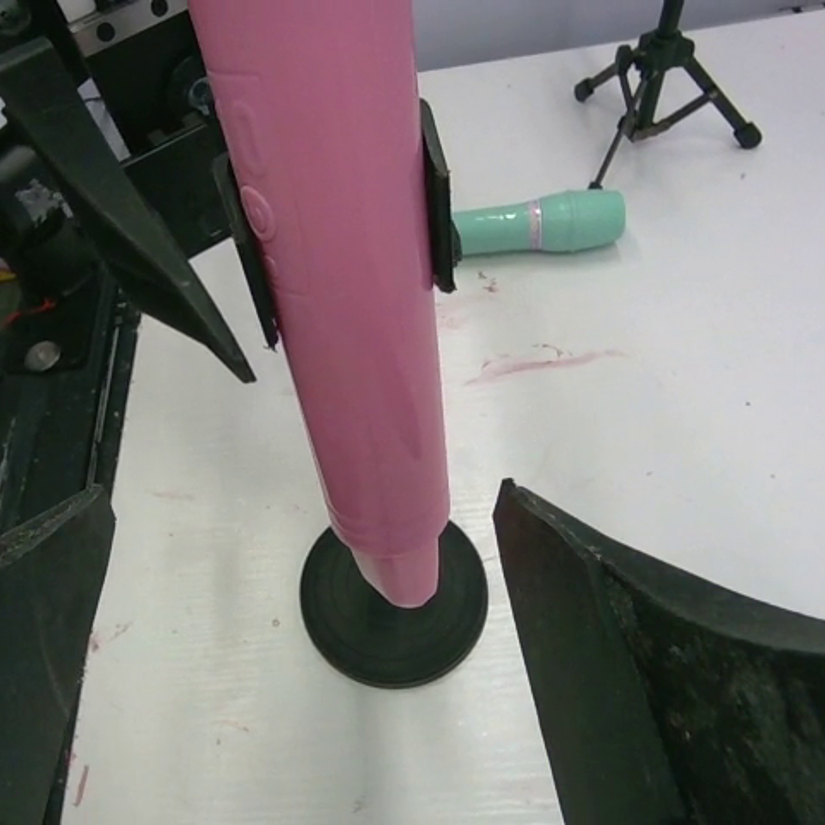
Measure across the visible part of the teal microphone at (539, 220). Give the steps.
True size ≈ 3.7 cm
Edges: (538, 200), (541, 249)
Size in pixels = sqrt((541 - 538)^2 + (249 - 200)^2) = 49 px
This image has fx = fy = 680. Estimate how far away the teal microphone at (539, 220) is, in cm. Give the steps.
Distance from the camera = focal length * true size / size in pixels = 680 * 3.7 / 49 = 51.3 cm
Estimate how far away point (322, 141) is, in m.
0.107
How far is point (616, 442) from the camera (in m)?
0.433
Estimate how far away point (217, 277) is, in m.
0.572
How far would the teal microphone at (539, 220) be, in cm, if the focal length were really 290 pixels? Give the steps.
Distance from the camera = focal length * true size / size in pixels = 290 * 3.7 / 49 = 21.9 cm
